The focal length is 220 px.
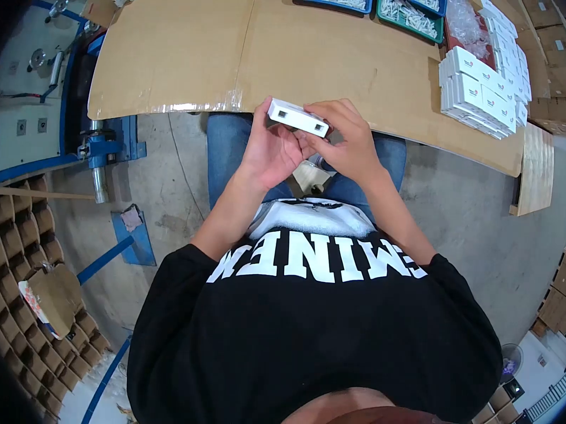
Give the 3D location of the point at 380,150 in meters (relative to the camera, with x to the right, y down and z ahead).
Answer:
(0.274, -0.174, 0.550)

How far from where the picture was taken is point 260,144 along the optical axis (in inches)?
12.46

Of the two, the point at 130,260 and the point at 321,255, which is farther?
the point at 130,260

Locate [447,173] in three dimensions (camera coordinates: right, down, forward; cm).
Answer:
(115.6, -26.8, 118.8)

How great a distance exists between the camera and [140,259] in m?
1.425

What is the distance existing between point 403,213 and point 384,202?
0.149 feet

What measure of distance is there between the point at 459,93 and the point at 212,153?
690 millimetres

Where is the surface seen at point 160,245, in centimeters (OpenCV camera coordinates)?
(-90.9, 24.8, 141.3)

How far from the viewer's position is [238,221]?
1.144ft

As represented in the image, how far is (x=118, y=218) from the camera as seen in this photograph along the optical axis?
1.346 metres

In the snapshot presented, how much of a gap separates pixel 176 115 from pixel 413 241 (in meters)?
1.405

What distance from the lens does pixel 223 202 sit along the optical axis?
34.4 cm

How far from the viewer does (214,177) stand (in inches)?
20.70

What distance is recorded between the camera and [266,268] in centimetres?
24.3

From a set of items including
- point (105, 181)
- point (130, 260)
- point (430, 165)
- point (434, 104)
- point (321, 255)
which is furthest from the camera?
point (130, 260)

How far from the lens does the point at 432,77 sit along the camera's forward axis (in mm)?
443

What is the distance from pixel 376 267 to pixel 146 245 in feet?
5.384

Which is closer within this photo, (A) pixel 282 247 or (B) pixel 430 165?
(A) pixel 282 247

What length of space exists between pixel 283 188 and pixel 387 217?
0.915 ft

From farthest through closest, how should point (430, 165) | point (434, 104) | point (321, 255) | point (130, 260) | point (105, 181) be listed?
point (130, 260), point (430, 165), point (105, 181), point (434, 104), point (321, 255)

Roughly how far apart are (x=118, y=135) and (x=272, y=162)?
1.416 meters

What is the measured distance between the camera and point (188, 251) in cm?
34.7

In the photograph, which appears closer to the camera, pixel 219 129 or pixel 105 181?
pixel 219 129
